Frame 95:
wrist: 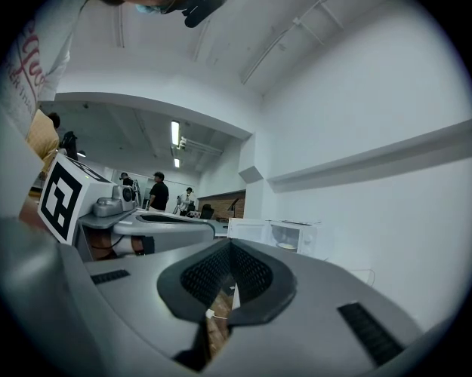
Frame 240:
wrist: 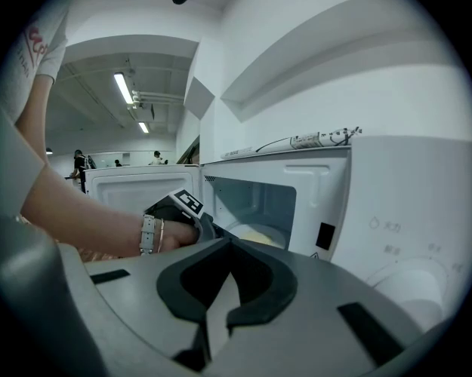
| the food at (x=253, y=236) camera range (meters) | 0.30 |
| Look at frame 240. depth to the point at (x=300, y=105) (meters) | 0.36 |
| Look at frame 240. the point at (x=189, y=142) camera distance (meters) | 1.78 |
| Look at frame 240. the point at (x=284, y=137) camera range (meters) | 0.45 |
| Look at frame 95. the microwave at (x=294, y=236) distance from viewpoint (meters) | 0.97 |
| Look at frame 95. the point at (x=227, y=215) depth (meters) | 2.62 |
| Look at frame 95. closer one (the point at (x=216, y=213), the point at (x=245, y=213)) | point at (x=245, y=213) |
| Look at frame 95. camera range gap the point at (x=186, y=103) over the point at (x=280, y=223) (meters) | 0.28 |
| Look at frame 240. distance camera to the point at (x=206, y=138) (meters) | 0.78 |
